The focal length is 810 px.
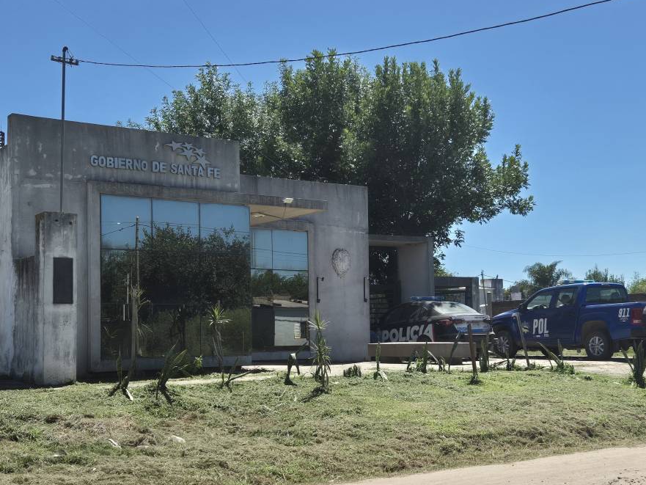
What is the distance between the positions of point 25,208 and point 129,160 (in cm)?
224

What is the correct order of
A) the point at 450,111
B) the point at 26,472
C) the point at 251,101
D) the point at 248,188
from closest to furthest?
1. the point at 26,472
2. the point at 248,188
3. the point at 450,111
4. the point at 251,101

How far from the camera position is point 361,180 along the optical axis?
33502 mm

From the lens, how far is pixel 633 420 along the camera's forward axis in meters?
11.6

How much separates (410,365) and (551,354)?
325cm

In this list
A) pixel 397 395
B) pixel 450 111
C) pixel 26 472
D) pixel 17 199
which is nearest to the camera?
pixel 26 472

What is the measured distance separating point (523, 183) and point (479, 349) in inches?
750

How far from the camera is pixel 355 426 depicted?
1018 centimetres

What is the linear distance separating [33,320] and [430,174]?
71.8ft

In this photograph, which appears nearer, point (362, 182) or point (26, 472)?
point (26, 472)

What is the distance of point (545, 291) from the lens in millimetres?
20770

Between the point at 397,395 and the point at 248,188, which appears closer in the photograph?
the point at 397,395

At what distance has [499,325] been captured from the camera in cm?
2138

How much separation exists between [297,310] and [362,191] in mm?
3760

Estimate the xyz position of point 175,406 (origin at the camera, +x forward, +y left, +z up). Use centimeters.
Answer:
(1069, 194, -216)

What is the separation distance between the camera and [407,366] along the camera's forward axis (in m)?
16.1

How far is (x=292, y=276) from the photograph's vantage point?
20.2 m

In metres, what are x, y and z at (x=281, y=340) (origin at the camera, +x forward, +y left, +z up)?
(19.71, 1.00, -2.39)

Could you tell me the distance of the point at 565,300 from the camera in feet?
66.1

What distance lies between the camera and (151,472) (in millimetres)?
8147

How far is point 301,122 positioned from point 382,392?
994 inches

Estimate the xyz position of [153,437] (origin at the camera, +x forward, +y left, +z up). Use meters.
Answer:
(9.28, 1.93, -2.23)

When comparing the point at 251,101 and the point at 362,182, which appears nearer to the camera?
the point at 362,182
